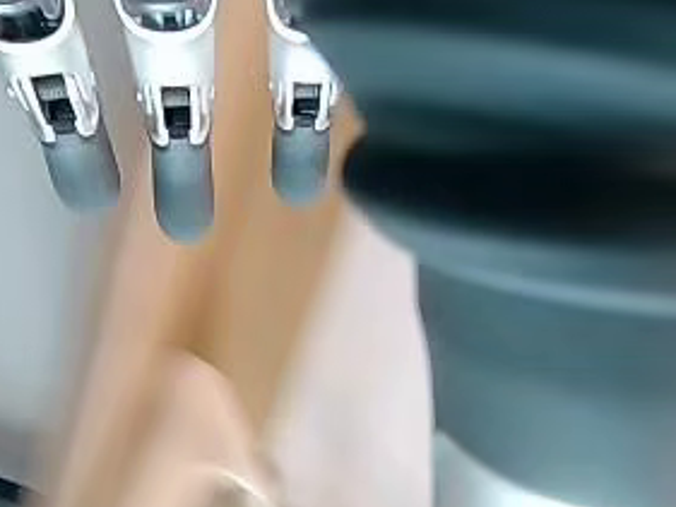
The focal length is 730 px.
Prompt: Camera-to-spot at pixel (470, 392) range, in cm? Just the number.
Response: 6.6

Prompt: Is the spot at pixel (439, 378) nearer the camera than the spot at pixel (535, 106) is?
Response: no

Prompt: How much greater is the camera distance to the spot at pixel (167, 186) than to the spot at pixel (580, 265), in cm? Just the number.
Response: 10.6

Prompt: Could you check if the spot at pixel (576, 39) is closer to the camera than 8 centimetres?
Response: yes

Prompt: How far does the camera sit from the spot at pixel (405, 130), in cm? Just the number.
Response: 5.5

Prompt: Let me check the distance from the spot at pixel (576, 39) to the spot at pixel (405, 130). (Unit: cm) Just the number.
Response: 1.3

Prompt: What is the Euclidean distance between the spot at pixel (580, 265) and the spot at pixel (535, 106), in cm? Just the number.
Response: 1.1

